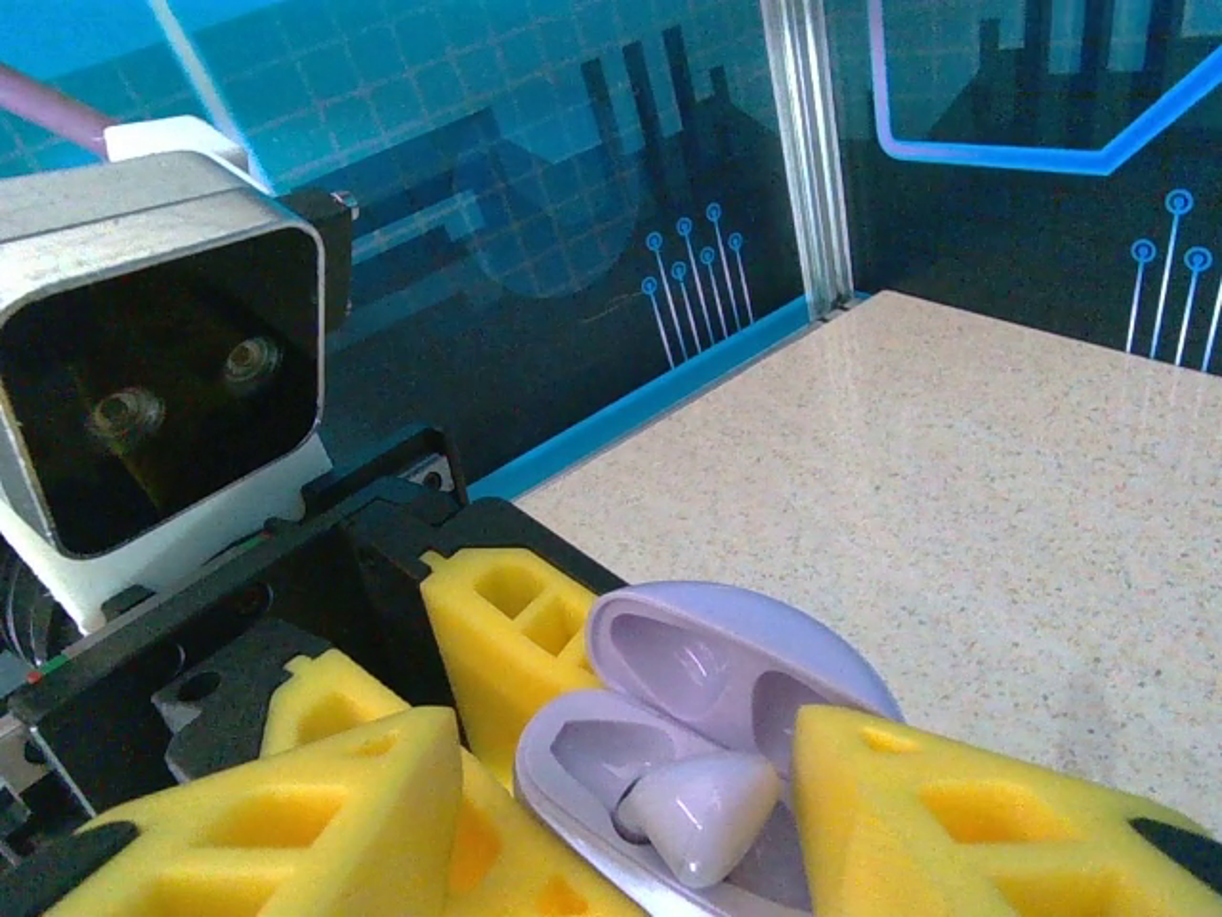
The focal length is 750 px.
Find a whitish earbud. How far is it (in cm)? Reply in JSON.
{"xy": [701, 810], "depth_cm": 8.3}
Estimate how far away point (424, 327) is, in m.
0.65
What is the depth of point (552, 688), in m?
0.11
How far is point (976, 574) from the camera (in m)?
0.47
